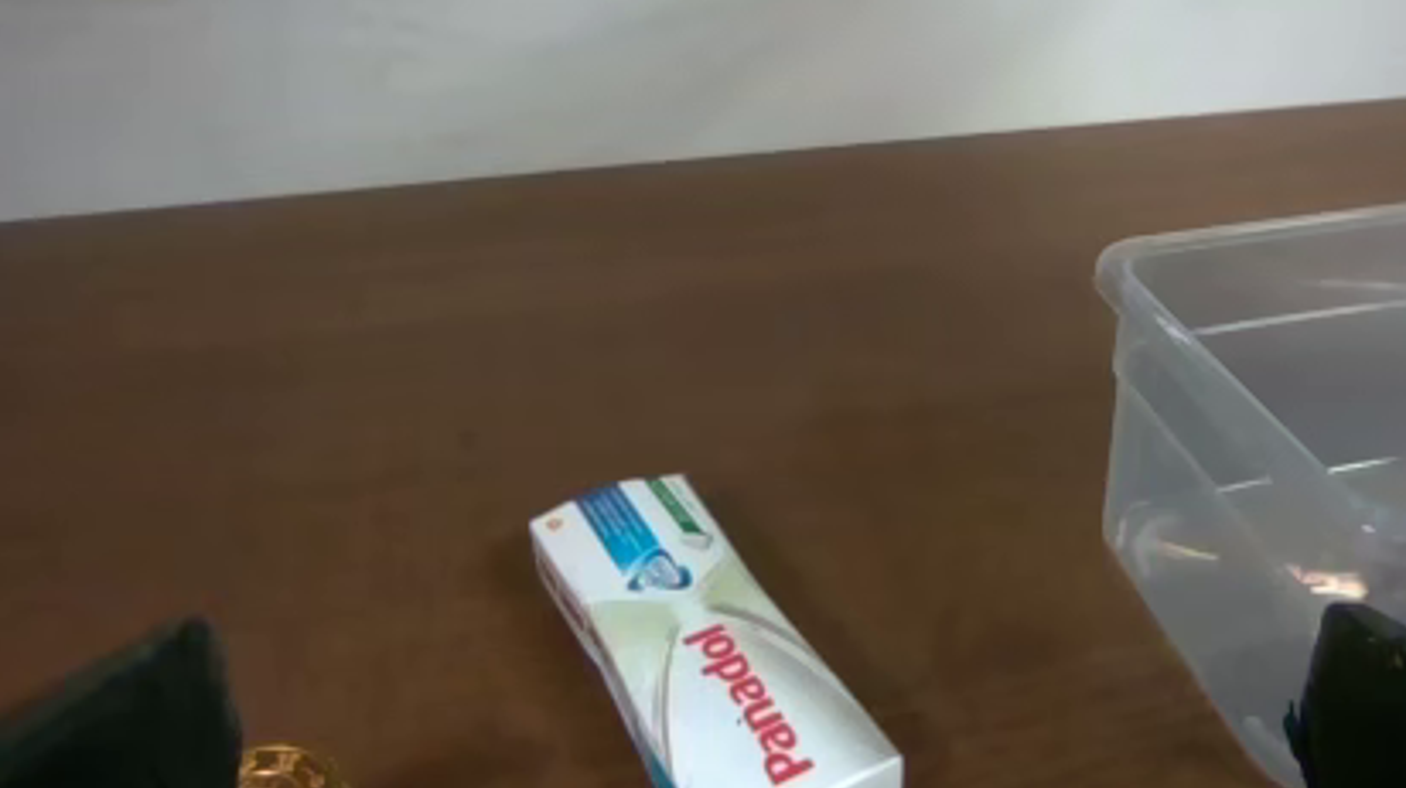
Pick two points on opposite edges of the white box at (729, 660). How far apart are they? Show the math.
Actual span ≈ 4.8 cm
Opposite edges: (622, 716), (792, 628)
Span in the image = √((792 - 622)² + (716 - 628)²) = 191 px
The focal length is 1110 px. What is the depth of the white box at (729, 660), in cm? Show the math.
Distance = focal length × actual span / span in the image = 1110 × 4.8 / 191 = 27.9 cm
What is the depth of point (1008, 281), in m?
0.510
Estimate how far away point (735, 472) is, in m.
0.395
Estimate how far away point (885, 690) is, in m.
0.310
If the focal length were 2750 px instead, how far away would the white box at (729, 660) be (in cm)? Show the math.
Distance = focal length × actual span / span in the image = 2750 × 4.8 / 191 = 69.1 cm
